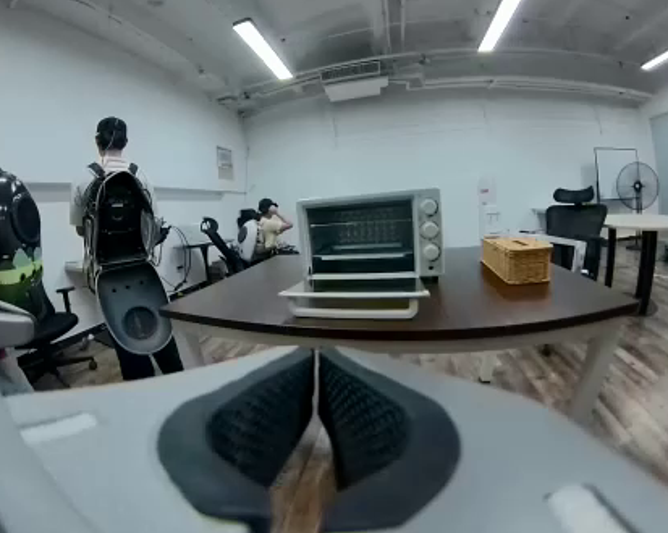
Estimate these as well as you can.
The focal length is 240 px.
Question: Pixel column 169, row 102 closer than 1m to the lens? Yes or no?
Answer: no

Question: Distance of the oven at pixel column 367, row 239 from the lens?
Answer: 0.86m

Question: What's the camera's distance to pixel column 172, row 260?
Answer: 2.82m

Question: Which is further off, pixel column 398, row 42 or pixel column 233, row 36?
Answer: pixel column 398, row 42

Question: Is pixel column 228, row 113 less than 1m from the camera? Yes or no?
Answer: no

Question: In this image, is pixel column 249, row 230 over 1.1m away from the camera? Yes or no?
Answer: yes

